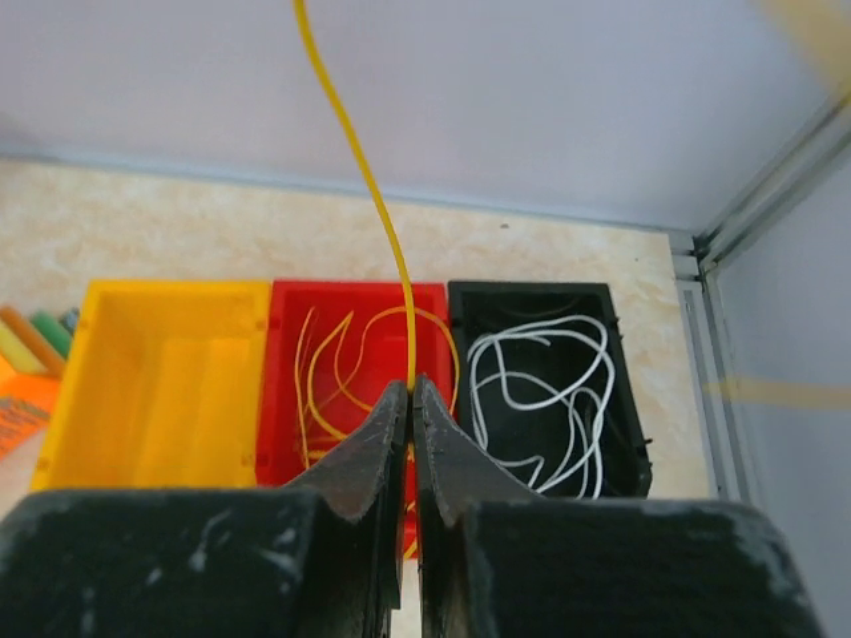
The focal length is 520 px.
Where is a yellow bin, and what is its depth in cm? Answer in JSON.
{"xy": [157, 404], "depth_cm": 38.9}
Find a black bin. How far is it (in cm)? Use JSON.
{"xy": [483, 306], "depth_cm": 37.9}
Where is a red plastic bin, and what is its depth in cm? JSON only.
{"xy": [335, 299], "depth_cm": 36.3}
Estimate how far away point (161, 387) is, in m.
0.40
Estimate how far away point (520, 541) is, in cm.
3.2
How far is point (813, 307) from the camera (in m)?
0.41
